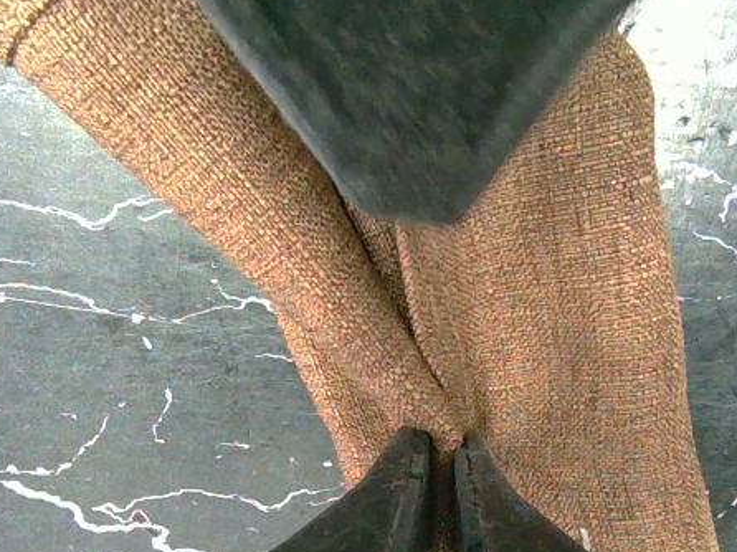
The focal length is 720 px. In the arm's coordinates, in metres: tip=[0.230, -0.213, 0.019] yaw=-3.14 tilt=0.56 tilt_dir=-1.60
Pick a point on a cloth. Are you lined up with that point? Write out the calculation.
Cloth: at (491, 326)
Where the gripper would land: (439, 427)
Offset right in the image ≈ 0.009 m
Offset up in the image ≈ 0.028 m
Image right, in the arm's axes = (cos(yaw), sin(yaw)) = (cos(-3.14), sin(-3.14)) = (-1.000, -0.002)
Image up, in the arm's axes = (-sin(yaw), cos(yaw)) = (0.002, -1.000)
Move = offset right * image right + offset up * image up = 0.009 * (-1.000, -0.002) + 0.028 * (0.002, -1.000) = (-0.009, -0.028) m
New position = tip + move = (0.230, -0.213) + (-0.009, -0.028) = (0.221, -0.241) m
Distance to move = sqrt((-0.009)^2 + (-0.028)^2) = 0.029 m
Lined up (within 0.02 m)? 0.029 >= 0.02, so no
